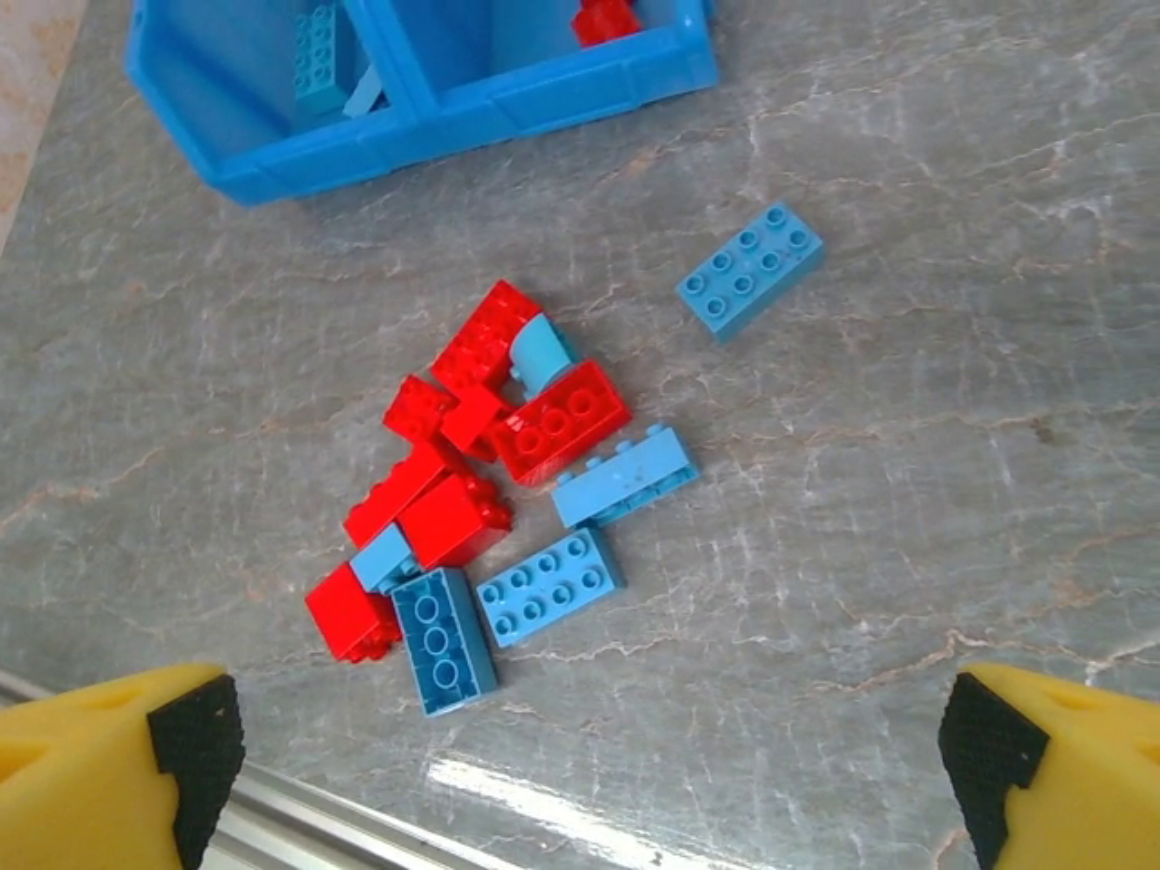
For someone opposite the camera, to bring the light-blue lego at (774, 252) closer to the red lego at (582, 408), should I say move it to your right or left? right
If x-coordinates increased from the right edge toward the left edge, would the light-blue lego at (774, 252) have a lower x-coordinate than the red lego at (582, 408)? yes
